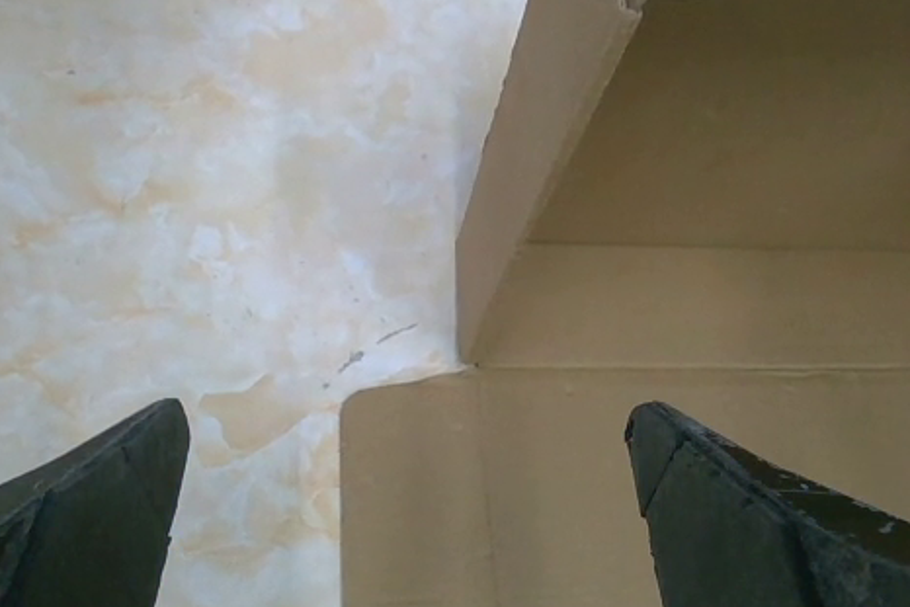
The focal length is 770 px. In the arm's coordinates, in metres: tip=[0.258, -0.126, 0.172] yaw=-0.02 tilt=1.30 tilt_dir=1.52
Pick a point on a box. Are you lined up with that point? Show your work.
Box: at (756, 139)
Spot straight below the gripper: (374, 543)
Gap right in the image ≈ 0.136 m
Gap up in the image ≈ 0.140 m
Image right, in the arm's axes = (cos(yaw), sin(yaw)) = (cos(-0.02), sin(-0.02)) = (1.000, -0.020)
Image up, in the arm's axes = (-sin(yaw), cos(yaw)) = (0.020, 1.000)
Move = gap right * image right + gap up * image up = 0.136 * (1.000, -0.020) + 0.140 * (0.020, 1.000) = (0.139, 0.137) m
Target = tip + move = (0.258, -0.126) + (0.139, 0.137) = (0.397, 0.011) m
Distance to move = sqrt(0.139^2 + 0.137^2) = 0.195 m
Lined up (within 0.02 m)? 0.195 >= 0.02, so no
